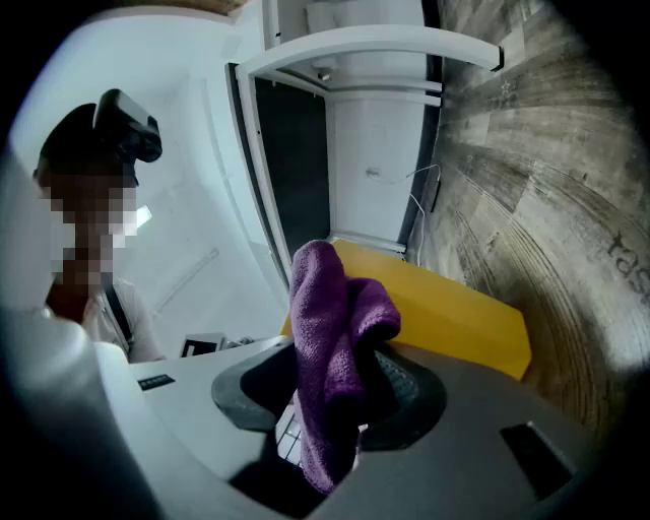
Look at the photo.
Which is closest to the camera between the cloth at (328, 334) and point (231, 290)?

The cloth at (328, 334)

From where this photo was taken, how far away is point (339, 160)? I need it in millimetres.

1004 mm

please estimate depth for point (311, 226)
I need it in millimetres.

1049 mm

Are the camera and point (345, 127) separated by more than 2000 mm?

No

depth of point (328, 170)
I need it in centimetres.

105.4 cm

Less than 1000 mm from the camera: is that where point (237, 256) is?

No

